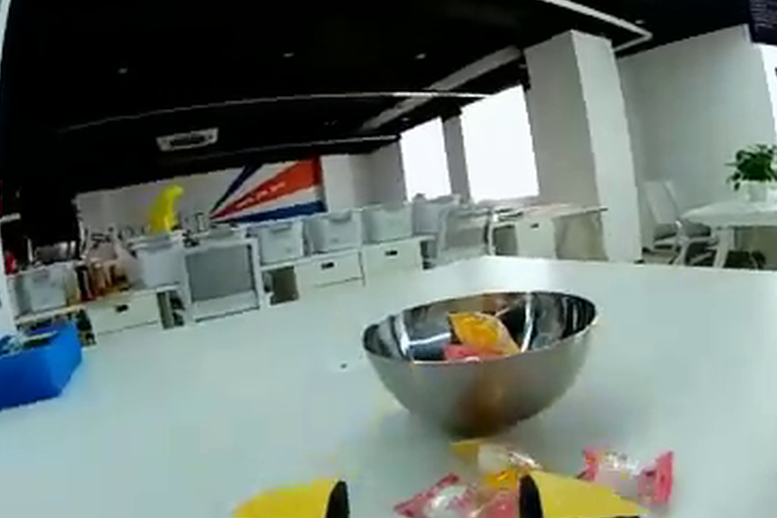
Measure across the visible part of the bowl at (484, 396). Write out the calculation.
Physical size ≈ 15.5 cm
Edges: (382, 384), (588, 343)
Apparent size = √((588 − 382)² + (384 − 343)²) = 210 px
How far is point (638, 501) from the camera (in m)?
0.226
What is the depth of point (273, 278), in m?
2.521
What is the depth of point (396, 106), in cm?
558.4
